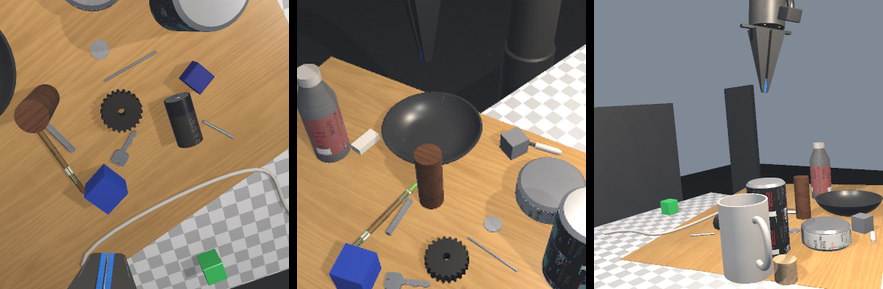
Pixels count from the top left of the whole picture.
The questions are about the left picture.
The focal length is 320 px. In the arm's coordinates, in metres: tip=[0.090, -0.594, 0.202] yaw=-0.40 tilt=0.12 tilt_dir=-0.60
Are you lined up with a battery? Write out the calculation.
Battery: at (183, 120)
Spot straight below the gripper: (101, 112)
Offset right in the image ≈ 0.097 m
Offset up in the image ≈ -0.006 m
Image right, in the arm's axes = (cos(yaw), sin(yaw)) = (cos(-0.40), sin(-0.40)) = (0.921, -0.389)
Image up, in the arm's axes = (-sin(yaw), cos(yaw)) = (0.389, 0.921)
Move = offset right · image right + offset up · image up = 0.097 · (0.921, -0.389) + (-0.006) · (0.389, 0.921) = (0.087, -0.043) m
Goal = tip + move = (0.090, -0.594) + (0.087, -0.043) = (0.177, -0.637) m
Distance to move = √(0.087² + (-0.043)²) = 0.097 m
Lined up (within 0.02 m)? 0.097 ≥ 0.02, so no
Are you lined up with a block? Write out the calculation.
Block: at (105, 189)
Spot straight below the gripper: (101, 112)
Offset right in the image ≈ 0.004 m
Offset up in the image ≈ -0.092 m
Image right, in the arm's axes = (cos(yaw), sin(yaw)) = (cos(-0.40), sin(-0.40)) = (0.921, -0.389)
Image up, in the arm's axes = (-sin(yaw), cos(yaw)) = (0.389, 0.921)
Move = offset right · image right + offset up · image up = 0.004 · (0.921, -0.389) + (-0.092) · (0.389, 0.921) = (-0.032, -0.086) m
Goal = tip + move = (0.090, -0.594) + (-0.032, -0.086) = (0.058, -0.680) m
Distance to move = √((-0.032)² + (-0.086)²) = 0.092 m
Lined up (within 0.02 m)? 0.092 ≥ 0.02, so no
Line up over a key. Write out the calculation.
Key: at (122, 152)
Spot straight below the gripper: (101, 112)
Offset right in the image ≈ 0.027 m
Offset up in the image ≈ -0.057 m
Image right, in the arm's axes = (cos(yaw), sin(yaw)) = (cos(-0.40), sin(-0.40)) = (0.921, -0.389)
Image up, in the arm's axes = (-sin(yaw), cos(yaw)) = (0.389, 0.921)
Move = offset right · image right + offset up · image up = 0.027 · (0.921, -0.389) + (-0.057) · (0.389, 0.921) = (0.003, -0.063) m
Goal = tip + move = (0.090, -0.594) + (0.003, -0.063) = (0.093, -0.657) m
Distance to move = √(0.003² + (-0.063)²) = 0.063 m
Lined up before the move (within 0.02 m)? 0.063 ≥ 0.02, so no
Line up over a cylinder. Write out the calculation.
Cylinder: at (37, 108)
Spot straight below the gripper: (101, 112)
Offset right in the image ≈ -0.060 m
Offset up in the image ≈ 0.024 m
Image right, in the arm's axes = (cos(yaw), sin(yaw)) = (cos(-0.40), sin(-0.40)) = (0.921, -0.389)
Image up, in the arm's axes = (-sin(yaw), cos(yaw)) = (0.389, 0.921)
Move = offset right · image right + offset up · image up = -0.060 · (0.921, -0.389) + 0.024 · (0.389, 0.921) = (-0.046, 0.045) m
Goal = tip + move = (0.090, -0.594) + (-0.046, 0.045) = (0.044, -0.549) m
Distance to move = √((-0.046)² + 0.045²) = 0.064 m
Lined up before the move (within 0.02 m)? 0.064 ≥ 0.02, so no
